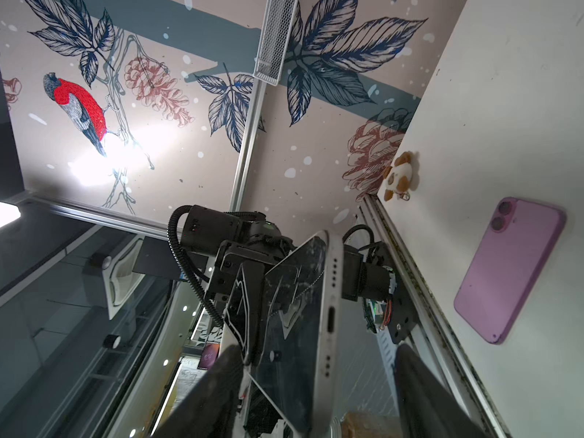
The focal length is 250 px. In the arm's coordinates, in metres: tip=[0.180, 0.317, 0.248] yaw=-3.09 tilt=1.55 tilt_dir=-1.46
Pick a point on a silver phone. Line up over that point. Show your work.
Silver phone: at (293, 375)
Going straight down, the gripper lands at: (314, 355)
Gap right in the picture ~ -0.013 m
Gap up in the picture ~ -0.001 m
Picture right, in the arm's axes = (cos(yaw), sin(yaw)) = (cos(-3.09), sin(-3.09)) = (-0.999, -0.052)
Picture up, in the arm's axes = (-sin(yaw), cos(yaw)) = (0.052, -0.999)
Move = gap right * picture right + gap up * picture up = -0.013 * (-0.999, -0.052) + (-0.001) * (0.052, -0.999) = (0.013, 0.002) m
New position = tip + move = (0.180, 0.317) + (0.013, 0.002) = (0.193, 0.319) m
Distance to move = sqrt(0.013**2 + 0.002**2) = 0.013 m
Lined up already (within 0.02 m)? 0.013 < 0.02, so yes
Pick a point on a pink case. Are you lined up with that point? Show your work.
Pink case: at (514, 250)
Going straight down, the gripper lands at: (314, 355)
Gap right in the picture ~ 0.010 m
Gap up in the picture ~ 0.150 m
Picture right, in the arm's axes = (cos(yaw), sin(yaw)) = (cos(-3.09), sin(-3.09)) = (-0.999, -0.052)
Picture up, in the arm's axes = (-sin(yaw), cos(yaw)) = (0.052, -0.999)
Move = gap right * picture right + gap up * picture up = 0.010 * (-0.999, -0.052) + 0.150 * (0.052, -0.999) = (-0.002, -0.150) m
New position = tip + move = (0.180, 0.317) + (-0.002, -0.150) = (0.178, 0.167) m
Distance to move = sqrt((-0.002)**2 + (-0.150)**2) = 0.150 m
Lined up (within 0.02 m)? 0.150 >= 0.02, so no
